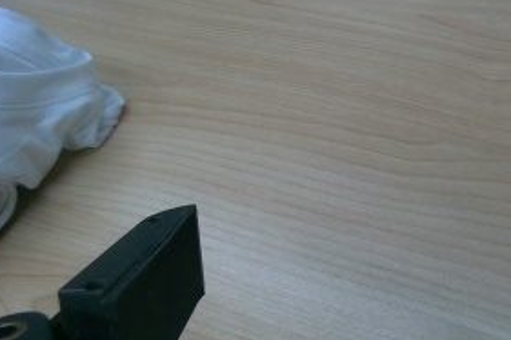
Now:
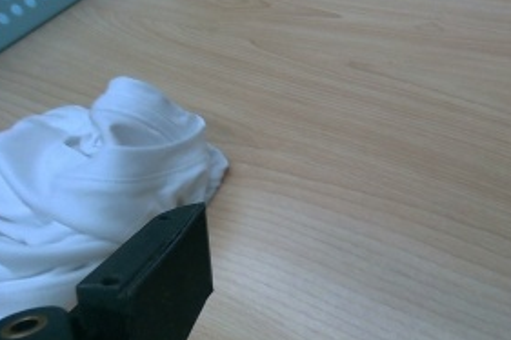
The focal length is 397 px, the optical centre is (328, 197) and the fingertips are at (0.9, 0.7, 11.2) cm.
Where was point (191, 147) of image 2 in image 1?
[73, 78]
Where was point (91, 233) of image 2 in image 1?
out of view
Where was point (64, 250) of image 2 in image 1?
out of view
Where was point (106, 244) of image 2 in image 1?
out of view
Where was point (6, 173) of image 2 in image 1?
out of view
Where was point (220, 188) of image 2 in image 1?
[117, 126]
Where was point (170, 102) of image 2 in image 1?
[48, 36]
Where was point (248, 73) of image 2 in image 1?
[149, 18]
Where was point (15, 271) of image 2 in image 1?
out of view
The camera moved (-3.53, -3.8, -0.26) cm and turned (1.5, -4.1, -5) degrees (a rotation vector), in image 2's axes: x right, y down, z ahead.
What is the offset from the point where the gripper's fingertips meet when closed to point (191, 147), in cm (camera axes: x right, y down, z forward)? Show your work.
Same point in image 1: (73, 78)
Lens distortion: small
Corrected for the turn = (73, 78) rotated by (-1.5, 4.1, 5) degrees = (123, 74)
Disparity in y = 74 - 147 = -73 px
Pixels from centre = 74 - 197 = -123 px
Depth = (focal length * move down - pixels from centre * move ahead) / disparity = (397 * (-3.8) - (-123) * (-0.26)) / (-73) = (-1508.6 - 31.98) / (-73) = -1540.58 / (-73) = 21.1 cm
Right of the camera = (x - centre x) * depth / focal length = (191 - 328) * 21.1 / 397 = -7.3 cm
Down from the camera = (y - centre y) * depth / focal length = (147 - 197) * 21.1 / 397 = -2.7 cm
From the fingertips = (right, down, depth) - fingertips = (-7.3, -2.7, 21.1) - (0.9, 0.7, 11.2) = (-8.2, -3.4, 9.9) cm
Is that point where the fingertips would close? no
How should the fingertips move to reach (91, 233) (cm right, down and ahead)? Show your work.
Same point in image 1: out of view, so can't triangulate
Depth ~ 17.6 cm
Right of the camera = (x - centre x) * depth / focal length = (91 - 328) * 17.6 / 397 = -10.5 cm
Down from the camera = (y - centre y) * depth / focal length = (233 - 197) * 17.6 / 397 = 1.6 cm
From the fingertips = (right, down, depth) - fingertips = (-10.5, 1.6, 17.6) - (0.9, 0.7, 11.2) = (-11.4, 0.9, 6.4) cm
Is that point where the fingertips would close? no
